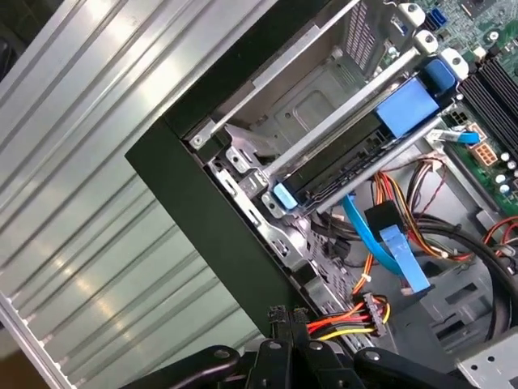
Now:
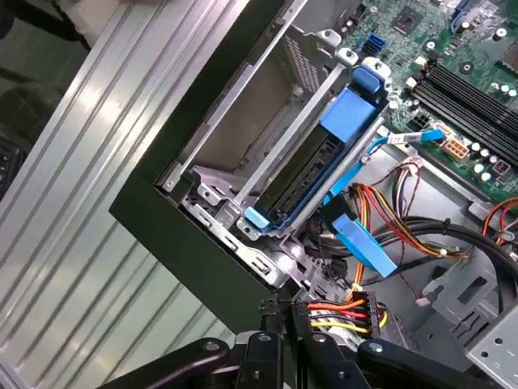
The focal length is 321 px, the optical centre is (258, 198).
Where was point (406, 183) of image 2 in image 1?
[426, 178]
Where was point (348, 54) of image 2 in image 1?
[427, 40]
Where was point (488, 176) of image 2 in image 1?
[507, 188]
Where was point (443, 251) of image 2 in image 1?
[445, 254]
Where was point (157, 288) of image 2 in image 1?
[148, 228]
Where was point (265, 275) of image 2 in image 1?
[284, 258]
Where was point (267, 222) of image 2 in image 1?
[295, 203]
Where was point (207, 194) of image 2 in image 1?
[236, 159]
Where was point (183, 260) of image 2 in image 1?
[200, 225]
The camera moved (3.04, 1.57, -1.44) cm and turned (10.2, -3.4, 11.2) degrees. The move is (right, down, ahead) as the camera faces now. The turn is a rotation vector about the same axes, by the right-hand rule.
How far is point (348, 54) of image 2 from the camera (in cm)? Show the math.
In image 1: (427, 40)
Lens distortion: small
Corrected for the turn = (427, 40) rotated by (-10.2, 3.4, -11.2) degrees = (411, 73)
Disparity in x = 411 - 348 = 63 px
Pixels from centre = 411 - 258 = 153 px
Depth = (focal length * move right - pixels from centre * move ahead) / disparity = (321 * 3.04 - 153 * (-1.44)) / 63 = (975.84 - (-220.32)) / 63 = 1196.16 / 63 = 19.0 cm
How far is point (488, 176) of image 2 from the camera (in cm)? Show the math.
In image 1: (507, 188)
Lens distortion: small
Corrected for the turn = (507, 188) rotated by (-10.2, 3.4, -11.2) degrees = (537, 193)
Disparity in x = 537 - 488 = 49 px
Pixels from centre = 537 - 258 = 279 px
Depth = (focal length * move right - pixels from centre * move ahead) / disparity = (321 * 3.04 - 279 * (-1.44)) / 49 = (975.84 - (-401.76)) / 49 = 1377.6 / 49 = 28.1 cm
